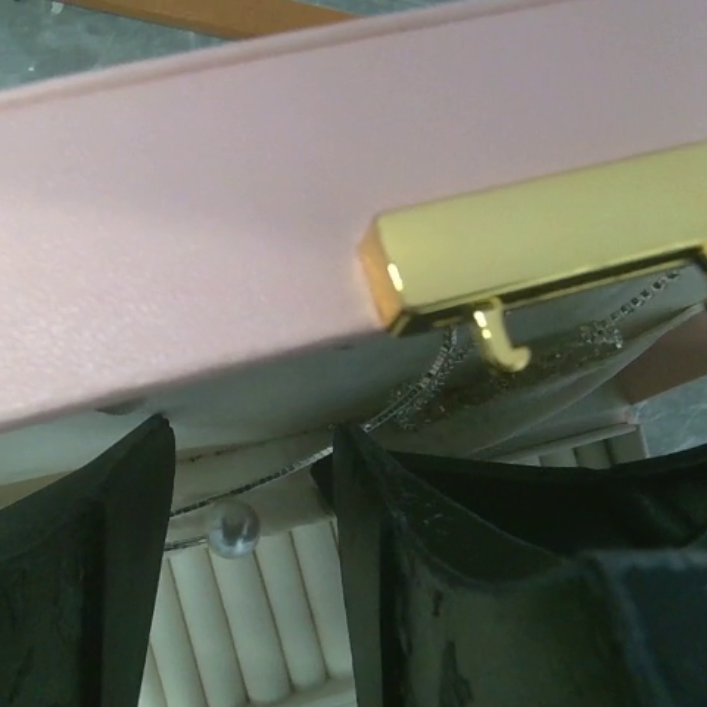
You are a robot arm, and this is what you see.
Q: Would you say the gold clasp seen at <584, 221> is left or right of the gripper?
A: Right.
